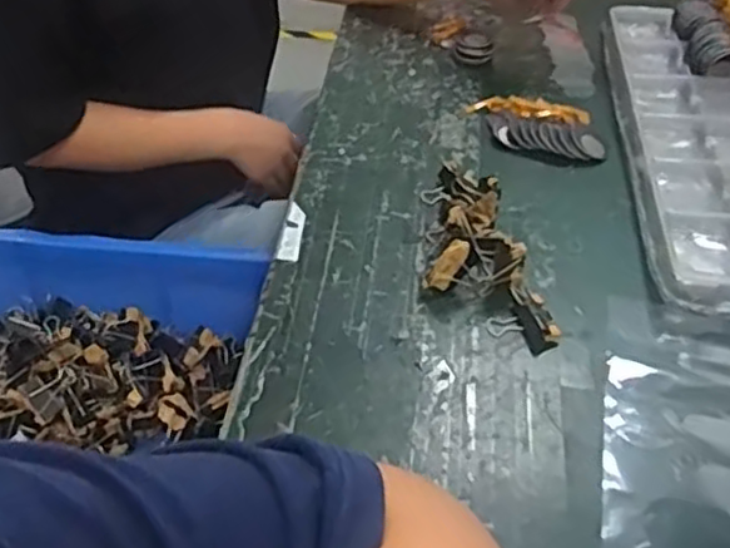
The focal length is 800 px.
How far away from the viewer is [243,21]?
34.64 inches

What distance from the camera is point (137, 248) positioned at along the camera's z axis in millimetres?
770

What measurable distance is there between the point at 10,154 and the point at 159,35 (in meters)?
0.188

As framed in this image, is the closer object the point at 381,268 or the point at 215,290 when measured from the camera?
the point at 381,268

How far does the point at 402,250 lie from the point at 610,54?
40.0 cm

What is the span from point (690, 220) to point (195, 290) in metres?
0.447

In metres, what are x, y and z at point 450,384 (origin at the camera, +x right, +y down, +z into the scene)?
(0.058, 0.076, 0.571)

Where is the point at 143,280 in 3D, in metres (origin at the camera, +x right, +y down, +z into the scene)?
(-0.223, 0.006, 0.784)

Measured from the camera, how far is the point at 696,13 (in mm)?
874

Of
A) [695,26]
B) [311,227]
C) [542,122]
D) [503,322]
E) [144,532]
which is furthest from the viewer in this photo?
[695,26]

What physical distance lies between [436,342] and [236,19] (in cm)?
47.1

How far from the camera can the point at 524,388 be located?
573 millimetres

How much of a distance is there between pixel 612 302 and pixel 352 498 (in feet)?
1.300

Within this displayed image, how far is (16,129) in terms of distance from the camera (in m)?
0.732

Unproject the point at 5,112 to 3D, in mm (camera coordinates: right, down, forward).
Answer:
(-343, -154, 722)

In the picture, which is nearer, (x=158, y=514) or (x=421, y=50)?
(x=158, y=514)

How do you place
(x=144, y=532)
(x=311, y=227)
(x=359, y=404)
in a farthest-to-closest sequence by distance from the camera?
(x=311, y=227), (x=359, y=404), (x=144, y=532)

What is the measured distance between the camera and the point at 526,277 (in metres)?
0.644

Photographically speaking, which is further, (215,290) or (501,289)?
(215,290)

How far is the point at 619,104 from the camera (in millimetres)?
794

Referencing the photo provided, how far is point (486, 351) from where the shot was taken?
0.593 meters

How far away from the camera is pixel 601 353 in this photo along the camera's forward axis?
1.956ft

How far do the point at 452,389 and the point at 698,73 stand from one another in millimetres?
467
